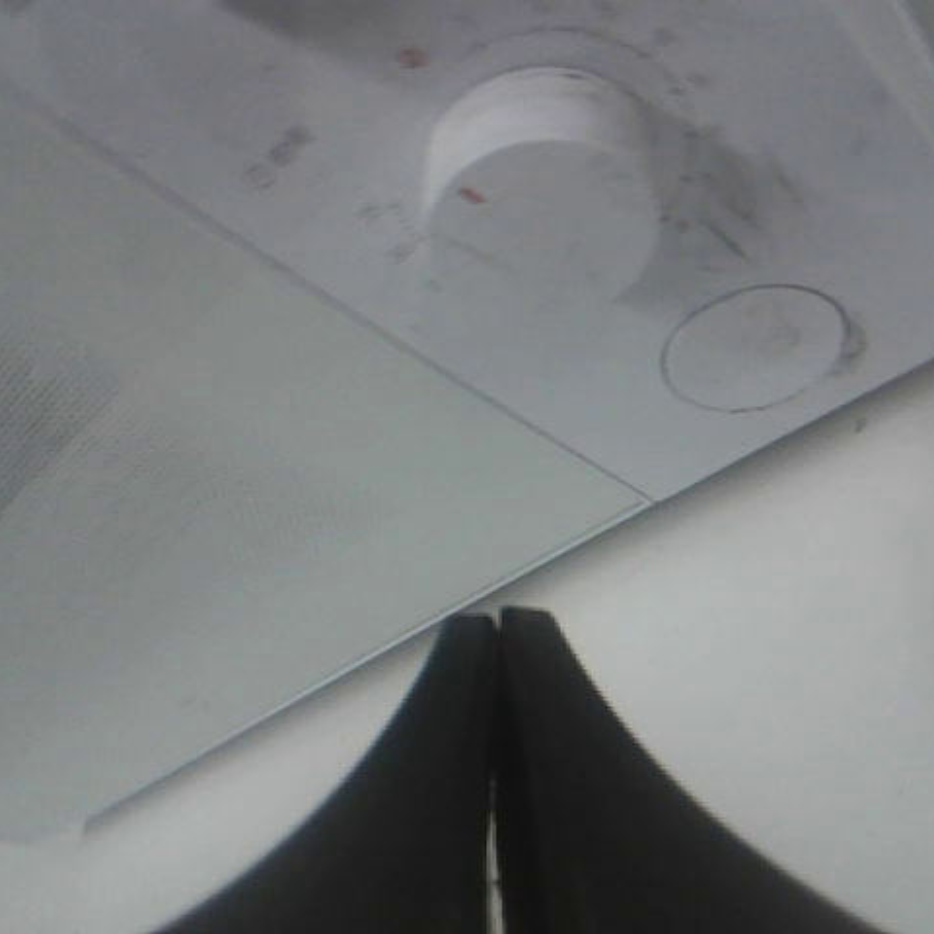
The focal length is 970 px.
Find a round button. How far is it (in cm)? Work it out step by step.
Pixel: (761, 349)
Opposite edges: (674, 389), (837, 307)
Size in pixels = √((837 − 674)² + (389 − 307)²) = 182 px
Actual size ≈ 3.5 cm
Distance from the camera = focal length × actual size / size in pixels = 970 × 3.5 / 182 = 18.7 cm
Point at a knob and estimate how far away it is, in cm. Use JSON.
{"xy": [541, 168], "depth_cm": 13.9}
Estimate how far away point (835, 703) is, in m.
0.199
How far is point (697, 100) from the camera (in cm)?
14.9
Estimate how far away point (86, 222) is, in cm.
16.7
